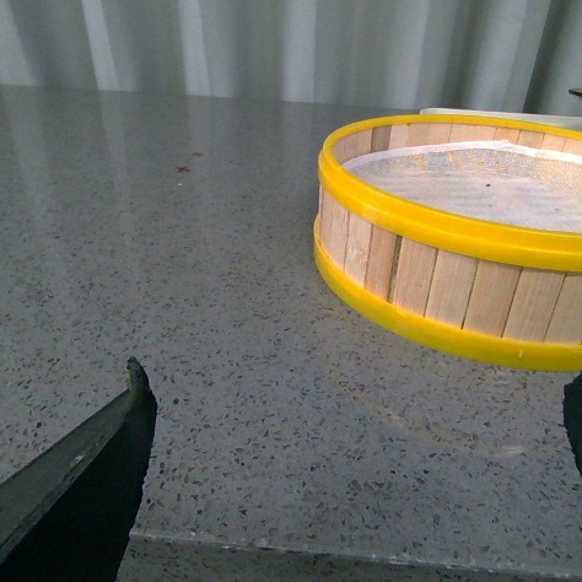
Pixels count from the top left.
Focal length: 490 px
**Question:** Relative to the hand, does the steamer basket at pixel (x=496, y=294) fall on the left or right?
**Answer:** right

**Question:** How much does the wrist need to advance for the fingertips to be even with the steamer basket? (in millimetres)
**Answer:** 106

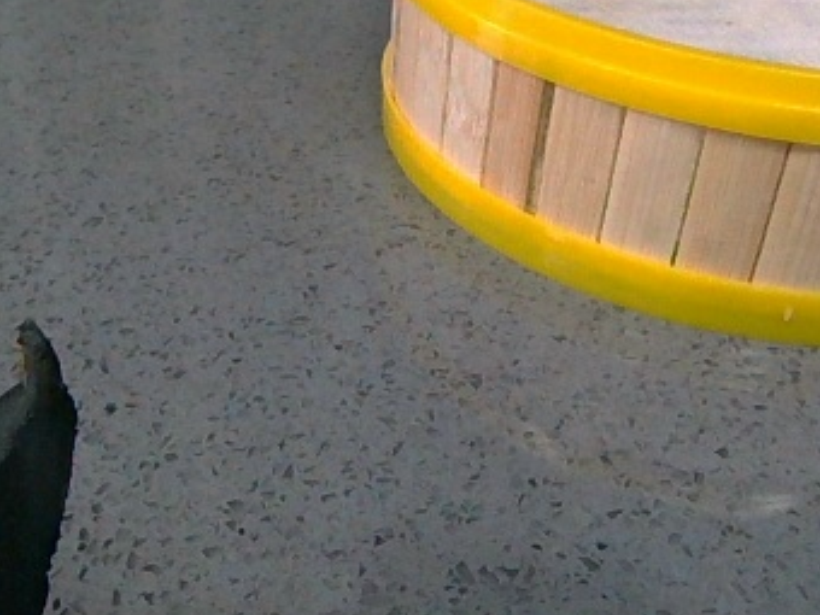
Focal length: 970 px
**Question:** Relative to the hand, does the steamer basket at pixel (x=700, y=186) fall on the left or right?
**Answer:** right

**Question:** How much does the wrist need to advance for the fingertips to be even with the steamer basket? (in millimetres)
**Answer:** 109

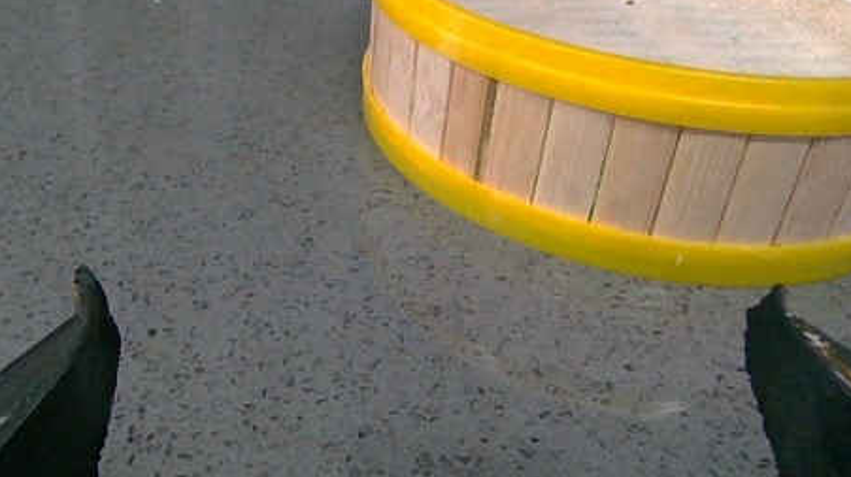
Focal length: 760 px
**Question:** Relative to the hand, does the steamer basket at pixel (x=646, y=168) fall on the left or right?
**Answer:** right

**Question:** How much does the wrist need to advance for the fingertips to be even with the steamer basket? (in millimetres)
**Answer:** 107

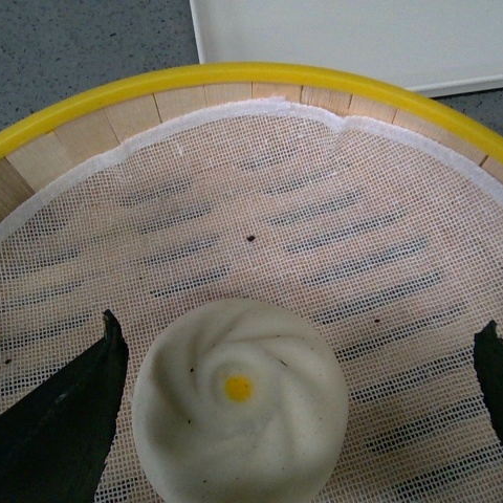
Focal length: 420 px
**Question:** Relative to the hand, does the steamer basket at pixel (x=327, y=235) fall on the left or right?
**Answer:** right

**Question:** How much does the wrist need to advance for the fingertips to be even with the steamer basket? (in millimetres)
**Answer:** 59

